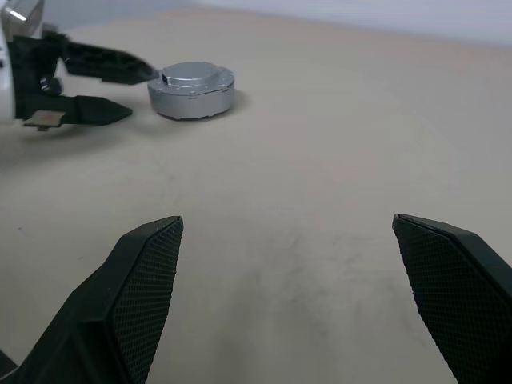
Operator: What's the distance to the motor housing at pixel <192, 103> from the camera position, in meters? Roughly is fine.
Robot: Approx. 0.31 m.
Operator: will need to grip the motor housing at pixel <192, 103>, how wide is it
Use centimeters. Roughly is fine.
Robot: Approx. 9 cm.
